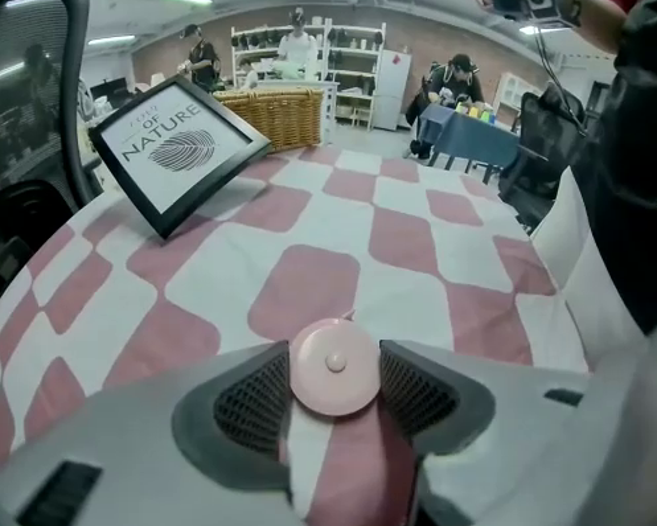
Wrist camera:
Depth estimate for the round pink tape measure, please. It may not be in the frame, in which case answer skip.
Approximately 0.111m.

